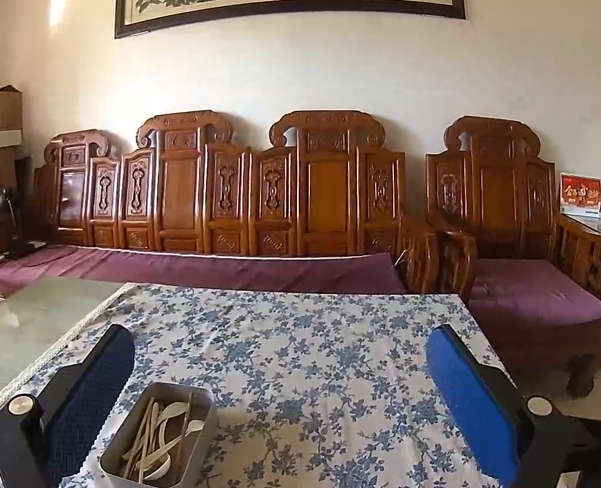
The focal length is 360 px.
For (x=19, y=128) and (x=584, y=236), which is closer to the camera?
(x=584, y=236)

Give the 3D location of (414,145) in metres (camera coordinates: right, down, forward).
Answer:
(0.531, -0.450, 1.577)

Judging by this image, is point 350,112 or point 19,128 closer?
point 350,112

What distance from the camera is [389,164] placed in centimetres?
155.7

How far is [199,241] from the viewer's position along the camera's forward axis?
1672 millimetres

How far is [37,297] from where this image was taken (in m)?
0.895

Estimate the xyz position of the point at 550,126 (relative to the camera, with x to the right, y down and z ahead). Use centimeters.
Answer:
(128.2, -57.3, 144.2)

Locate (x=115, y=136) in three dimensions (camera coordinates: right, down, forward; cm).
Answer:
(-100.6, -58.3, 172.4)

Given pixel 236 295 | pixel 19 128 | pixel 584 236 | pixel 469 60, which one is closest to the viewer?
pixel 236 295

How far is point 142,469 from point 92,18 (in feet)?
7.220

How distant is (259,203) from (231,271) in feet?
1.201

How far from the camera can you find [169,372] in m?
0.642

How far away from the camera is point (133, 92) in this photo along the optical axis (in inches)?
64.88

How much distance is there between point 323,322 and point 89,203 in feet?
5.107

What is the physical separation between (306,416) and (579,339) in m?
1.076

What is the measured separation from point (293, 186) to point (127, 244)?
2.975 ft

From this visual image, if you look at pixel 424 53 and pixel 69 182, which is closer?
pixel 424 53

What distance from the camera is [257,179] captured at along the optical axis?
162.9 centimetres

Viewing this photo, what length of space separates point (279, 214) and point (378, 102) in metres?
0.695

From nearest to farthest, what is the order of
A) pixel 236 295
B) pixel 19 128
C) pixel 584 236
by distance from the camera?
pixel 236 295, pixel 584 236, pixel 19 128

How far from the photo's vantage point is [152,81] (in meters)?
1.624

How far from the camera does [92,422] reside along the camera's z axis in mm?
79

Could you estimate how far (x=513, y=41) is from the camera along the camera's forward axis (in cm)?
135.7
